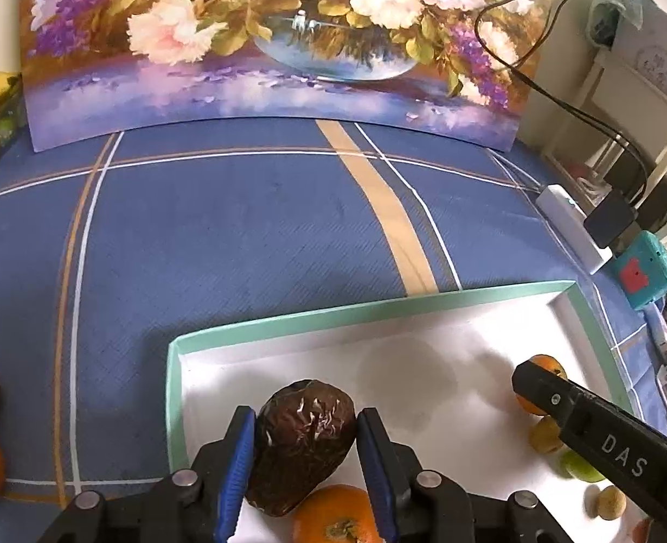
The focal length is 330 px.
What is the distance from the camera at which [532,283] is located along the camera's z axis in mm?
203

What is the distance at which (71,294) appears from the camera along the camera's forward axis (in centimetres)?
14.5

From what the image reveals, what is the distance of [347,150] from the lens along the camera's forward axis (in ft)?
0.954

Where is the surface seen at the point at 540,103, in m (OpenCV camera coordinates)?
(0.378, -0.320, 0.465)

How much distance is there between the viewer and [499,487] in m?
0.138

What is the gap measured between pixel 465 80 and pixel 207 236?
1.156 feet

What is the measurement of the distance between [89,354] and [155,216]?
3.90 inches

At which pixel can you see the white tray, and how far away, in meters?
[373,315], 0.160 meters

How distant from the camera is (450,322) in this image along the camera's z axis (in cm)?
19.5

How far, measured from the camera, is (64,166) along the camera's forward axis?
0.209m

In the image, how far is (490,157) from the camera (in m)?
0.398

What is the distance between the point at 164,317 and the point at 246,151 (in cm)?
16.2

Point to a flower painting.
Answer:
(275, 38)

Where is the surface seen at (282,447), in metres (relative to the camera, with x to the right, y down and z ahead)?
(-0.016, 0.059, 0.099)

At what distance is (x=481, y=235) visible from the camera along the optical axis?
10.41 inches

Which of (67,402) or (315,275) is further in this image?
(315,275)

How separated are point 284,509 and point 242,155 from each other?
24.5 centimetres

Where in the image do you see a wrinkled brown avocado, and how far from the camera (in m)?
(302, 448), 0.099 m

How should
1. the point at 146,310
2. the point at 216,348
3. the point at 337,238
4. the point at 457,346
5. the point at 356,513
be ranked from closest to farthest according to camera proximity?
1. the point at 356,513
2. the point at 216,348
3. the point at 146,310
4. the point at 457,346
5. the point at 337,238
